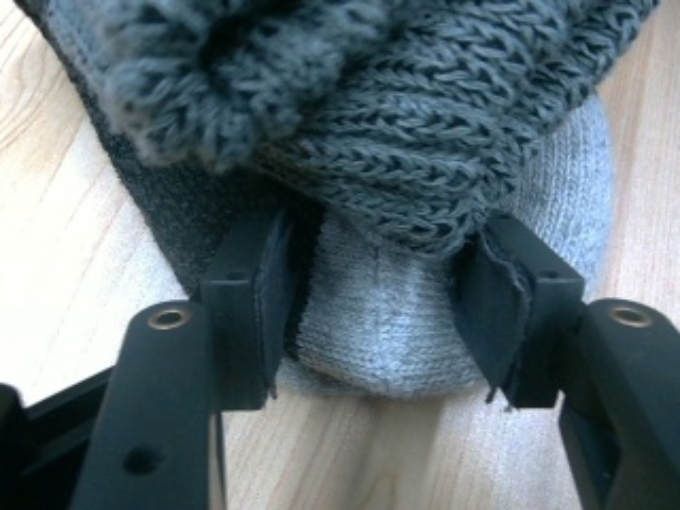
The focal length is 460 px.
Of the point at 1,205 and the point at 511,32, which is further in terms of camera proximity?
the point at 1,205

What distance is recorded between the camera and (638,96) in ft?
0.491

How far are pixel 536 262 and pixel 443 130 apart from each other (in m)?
0.027

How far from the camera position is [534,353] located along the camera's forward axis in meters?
0.073

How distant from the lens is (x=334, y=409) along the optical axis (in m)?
0.107

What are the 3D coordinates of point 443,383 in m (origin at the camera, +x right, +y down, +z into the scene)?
(0.021, 0.026, 0.093)

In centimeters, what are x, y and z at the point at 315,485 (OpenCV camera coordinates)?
(-0.5, 5.1, 10.1)

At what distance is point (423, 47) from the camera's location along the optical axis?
0.065 m

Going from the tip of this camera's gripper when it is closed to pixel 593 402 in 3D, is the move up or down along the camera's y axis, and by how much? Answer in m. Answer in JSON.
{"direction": "down", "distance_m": 0.019}

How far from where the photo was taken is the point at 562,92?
0.073 m

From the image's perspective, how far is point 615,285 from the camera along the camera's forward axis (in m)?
0.121

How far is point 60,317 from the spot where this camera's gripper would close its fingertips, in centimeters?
8.2

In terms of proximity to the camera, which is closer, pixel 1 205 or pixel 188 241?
pixel 188 241

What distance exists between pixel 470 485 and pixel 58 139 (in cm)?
14.8

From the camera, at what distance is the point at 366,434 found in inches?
4.14

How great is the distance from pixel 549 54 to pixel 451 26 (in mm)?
16

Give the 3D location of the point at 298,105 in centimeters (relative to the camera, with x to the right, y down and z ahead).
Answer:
(-0.6, -2.1, 6.5)

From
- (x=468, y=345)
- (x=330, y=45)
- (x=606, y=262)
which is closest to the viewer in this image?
(x=330, y=45)

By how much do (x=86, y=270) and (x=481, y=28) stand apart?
0.110m

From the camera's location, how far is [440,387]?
9.4 centimetres

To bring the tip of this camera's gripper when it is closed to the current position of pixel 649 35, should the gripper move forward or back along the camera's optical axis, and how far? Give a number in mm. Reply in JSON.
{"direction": "forward", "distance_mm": 50}

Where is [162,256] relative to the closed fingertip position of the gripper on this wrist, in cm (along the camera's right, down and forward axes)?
(-5.8, -0.2, 1.2)

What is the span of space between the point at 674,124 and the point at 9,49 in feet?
0.721

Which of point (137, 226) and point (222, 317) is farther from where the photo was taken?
point (137, 226)

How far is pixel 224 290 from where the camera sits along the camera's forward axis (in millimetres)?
72

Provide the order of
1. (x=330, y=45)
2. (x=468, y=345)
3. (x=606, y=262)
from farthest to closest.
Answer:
(x=606, y=262) → (x=468, y=345) → (x=330, y=45)

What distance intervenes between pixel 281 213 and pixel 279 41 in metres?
0.037
